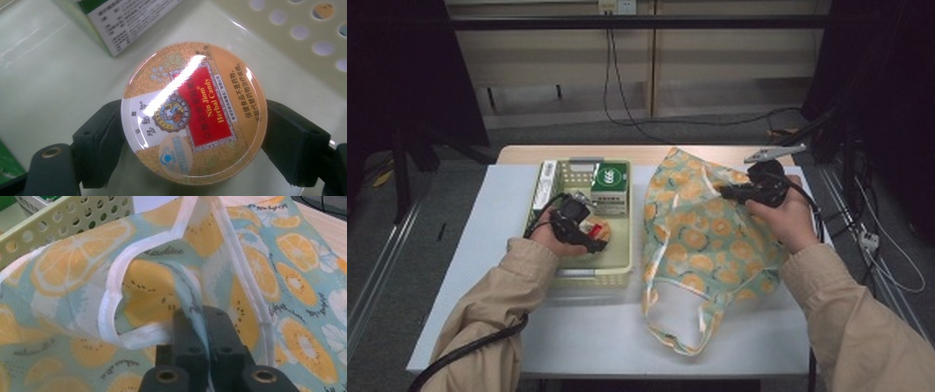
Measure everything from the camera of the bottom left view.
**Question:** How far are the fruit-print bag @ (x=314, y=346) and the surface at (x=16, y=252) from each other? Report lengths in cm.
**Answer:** 24.9 cm

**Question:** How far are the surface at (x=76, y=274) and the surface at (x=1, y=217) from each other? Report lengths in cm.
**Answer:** 28.1 cm

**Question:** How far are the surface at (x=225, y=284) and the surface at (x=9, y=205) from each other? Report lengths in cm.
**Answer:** 33.9 cm

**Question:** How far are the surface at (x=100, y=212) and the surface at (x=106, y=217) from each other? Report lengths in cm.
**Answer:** 1.3 cm

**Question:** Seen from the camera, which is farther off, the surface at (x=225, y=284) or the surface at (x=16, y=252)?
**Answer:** the surface at (x=16, y=252)

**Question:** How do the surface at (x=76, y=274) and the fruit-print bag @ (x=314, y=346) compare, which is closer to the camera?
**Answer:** the surface at (x=76, y=274)

